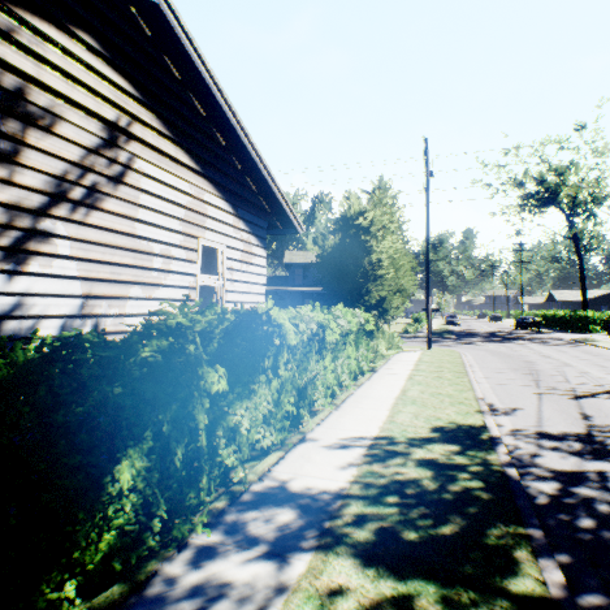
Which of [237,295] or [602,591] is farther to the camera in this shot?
[237,295]

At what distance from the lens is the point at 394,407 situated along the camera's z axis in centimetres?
961

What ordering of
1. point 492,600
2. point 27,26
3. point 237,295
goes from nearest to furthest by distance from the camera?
1. point 492,600
2. point 27,26
3. point 237,295

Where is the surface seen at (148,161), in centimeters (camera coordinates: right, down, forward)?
(-239, -222, 625)

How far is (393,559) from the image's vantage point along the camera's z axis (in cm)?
388

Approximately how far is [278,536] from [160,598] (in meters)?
1.23

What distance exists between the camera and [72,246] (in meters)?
5.02

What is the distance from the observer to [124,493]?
321 cm

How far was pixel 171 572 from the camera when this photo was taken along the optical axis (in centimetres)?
368

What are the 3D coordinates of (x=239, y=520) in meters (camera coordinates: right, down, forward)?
(-0.68, 2.24, 4.55)

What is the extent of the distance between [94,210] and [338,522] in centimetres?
472

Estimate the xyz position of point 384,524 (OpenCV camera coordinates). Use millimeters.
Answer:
(824, 2250, 4485)

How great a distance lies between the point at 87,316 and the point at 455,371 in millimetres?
13164

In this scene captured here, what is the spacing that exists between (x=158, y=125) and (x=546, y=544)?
7287mm

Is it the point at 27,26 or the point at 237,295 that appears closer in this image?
the point at 27,26

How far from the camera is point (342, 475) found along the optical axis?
5.77m

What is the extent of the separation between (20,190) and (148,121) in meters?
2.52

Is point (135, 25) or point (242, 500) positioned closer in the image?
point (242, 500)

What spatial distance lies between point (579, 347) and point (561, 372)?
44.5 feet

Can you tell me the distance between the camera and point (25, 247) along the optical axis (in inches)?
175

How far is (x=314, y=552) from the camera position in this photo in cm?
400

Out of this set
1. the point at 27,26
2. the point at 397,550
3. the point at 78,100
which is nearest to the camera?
the point at 397,550

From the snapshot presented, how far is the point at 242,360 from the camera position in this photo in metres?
5.70
